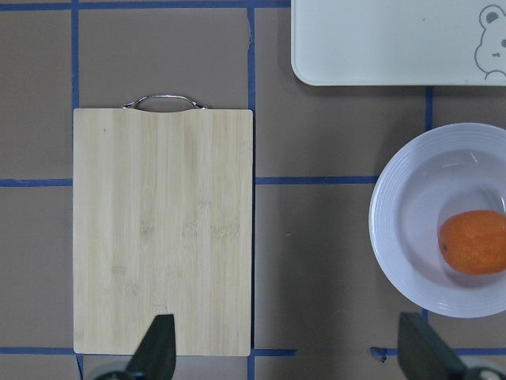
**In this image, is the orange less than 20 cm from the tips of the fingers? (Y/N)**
N

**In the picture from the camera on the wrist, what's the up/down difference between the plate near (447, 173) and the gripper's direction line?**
4.4 cm up

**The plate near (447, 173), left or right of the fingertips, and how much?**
23.5 cm to the right

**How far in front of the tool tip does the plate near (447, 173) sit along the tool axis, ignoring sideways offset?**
Approx. 32.5 cm

